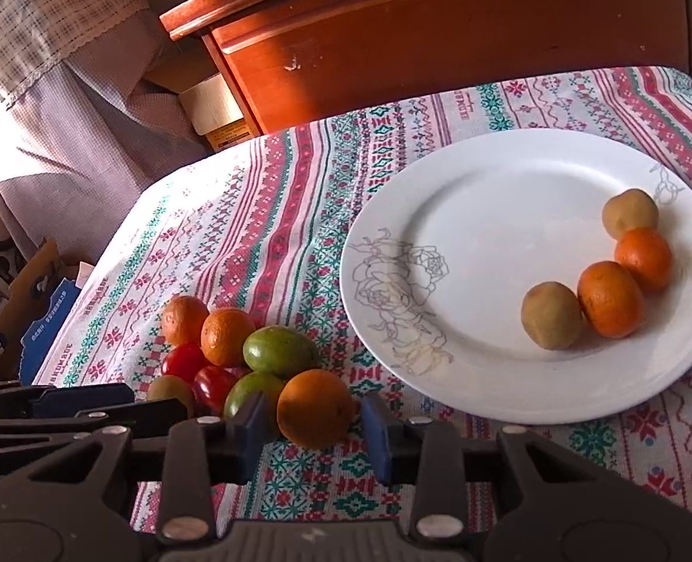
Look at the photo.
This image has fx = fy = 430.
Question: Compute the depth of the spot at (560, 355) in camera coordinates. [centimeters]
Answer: 16.0 cm.

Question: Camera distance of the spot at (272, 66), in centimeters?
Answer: 35.8 cm.

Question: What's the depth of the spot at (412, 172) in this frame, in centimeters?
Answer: 27.3 cm.

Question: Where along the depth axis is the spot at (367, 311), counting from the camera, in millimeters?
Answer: 203 mm.

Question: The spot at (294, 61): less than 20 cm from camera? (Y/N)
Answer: N.

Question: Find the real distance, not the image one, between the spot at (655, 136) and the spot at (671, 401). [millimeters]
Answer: 203 mm.

